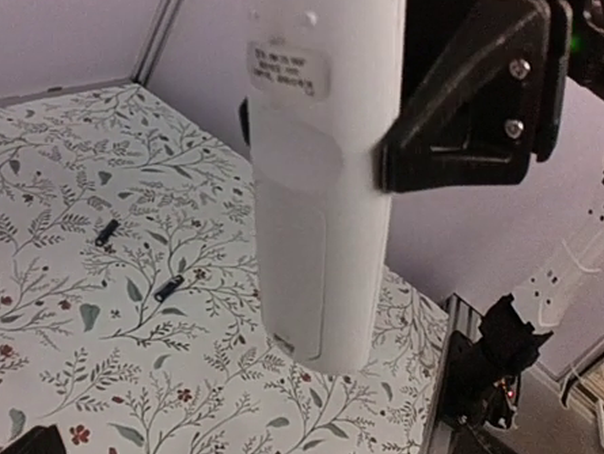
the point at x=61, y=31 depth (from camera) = 60.8 centimetres
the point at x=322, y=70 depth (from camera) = 10.2 centimetres
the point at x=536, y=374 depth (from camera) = 73.7 centimetres
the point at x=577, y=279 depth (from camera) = 47.0 centimetres
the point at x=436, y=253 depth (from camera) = 80.0 centimetres
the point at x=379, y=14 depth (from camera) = 9.4 centimetres
